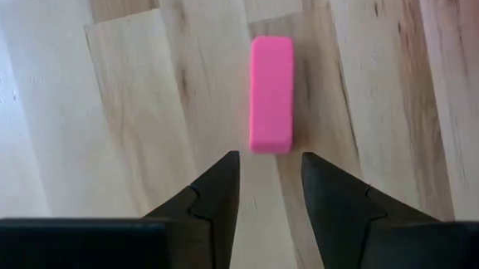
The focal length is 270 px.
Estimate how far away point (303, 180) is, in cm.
10.1
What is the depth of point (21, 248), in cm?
3.5
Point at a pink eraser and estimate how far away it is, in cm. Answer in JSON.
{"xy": [271, 94], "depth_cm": 13.1}
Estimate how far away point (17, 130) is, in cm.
15.2
